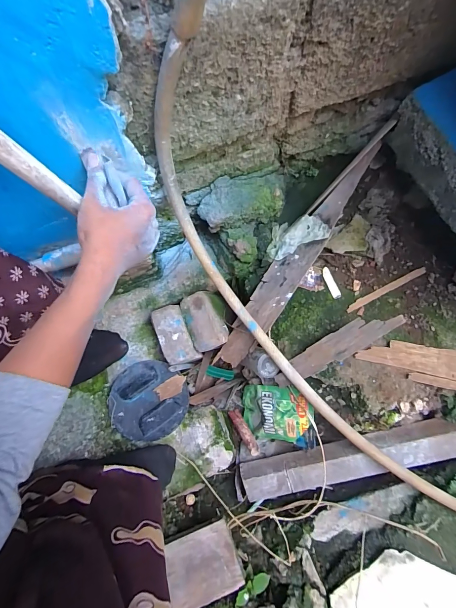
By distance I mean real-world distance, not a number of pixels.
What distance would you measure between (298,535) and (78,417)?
0.414m

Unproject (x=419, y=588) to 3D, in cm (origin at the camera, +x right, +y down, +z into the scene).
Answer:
(28.7, 42.6, 46.5)

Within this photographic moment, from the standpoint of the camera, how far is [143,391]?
1.910 ft

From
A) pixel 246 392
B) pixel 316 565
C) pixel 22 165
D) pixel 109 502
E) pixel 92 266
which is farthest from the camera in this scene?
pixel 246 392

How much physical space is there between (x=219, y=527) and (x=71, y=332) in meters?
0.371

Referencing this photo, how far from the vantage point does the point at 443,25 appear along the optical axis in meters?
0.399

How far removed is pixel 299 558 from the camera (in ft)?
1.569

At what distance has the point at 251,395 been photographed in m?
0.628

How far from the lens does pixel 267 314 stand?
1.892 feet

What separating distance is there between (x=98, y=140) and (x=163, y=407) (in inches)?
16.61

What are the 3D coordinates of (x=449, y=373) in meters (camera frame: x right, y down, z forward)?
(0.357, 0.112, 0.503)

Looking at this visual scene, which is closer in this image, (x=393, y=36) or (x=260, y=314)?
(x=393, y=36)

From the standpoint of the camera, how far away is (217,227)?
0.562 m

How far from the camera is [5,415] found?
293 millimetres

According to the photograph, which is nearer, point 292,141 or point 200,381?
point 292,141

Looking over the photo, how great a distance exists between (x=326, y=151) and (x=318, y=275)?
21.8 cm

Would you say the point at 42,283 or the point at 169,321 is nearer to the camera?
the point at 42,283

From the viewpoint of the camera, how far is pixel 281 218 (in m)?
0.590

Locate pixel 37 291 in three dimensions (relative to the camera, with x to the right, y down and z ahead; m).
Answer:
(-0.234, -0.016, 0.393)

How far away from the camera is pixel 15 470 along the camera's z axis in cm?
28.7

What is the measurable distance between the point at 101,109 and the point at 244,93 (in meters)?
0.174

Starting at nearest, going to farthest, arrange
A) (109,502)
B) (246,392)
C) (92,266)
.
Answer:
(92,266) → (109,502) → (246,392)

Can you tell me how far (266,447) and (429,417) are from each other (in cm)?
29.9
